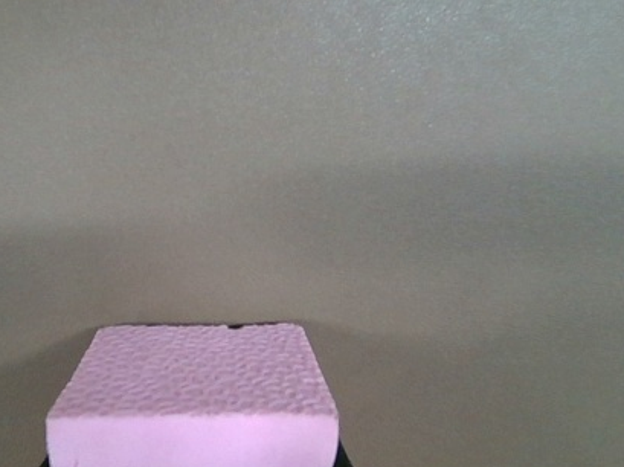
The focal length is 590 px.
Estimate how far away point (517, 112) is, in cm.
17.6
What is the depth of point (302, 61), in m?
0.17
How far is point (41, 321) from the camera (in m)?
0.17
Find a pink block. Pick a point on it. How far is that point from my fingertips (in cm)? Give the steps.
Where the fingertips would meet: pixel (202, 435), depth ≈ 16.4 cm
Pink block: pixel (196, 432), depth ≈ 11.6 cm
Ahead = object depth − fingertip depth = 11.6 − 16.4 = -4.8 cm
Right of the fingertips ≈ 0.2 cm
Down from the fingertips ≈ -1.8 cm
Total distance = √(ahead² + right² + down²) = √((-4.8)² + 0.2² + (-1.8)²) = 5.1 cm
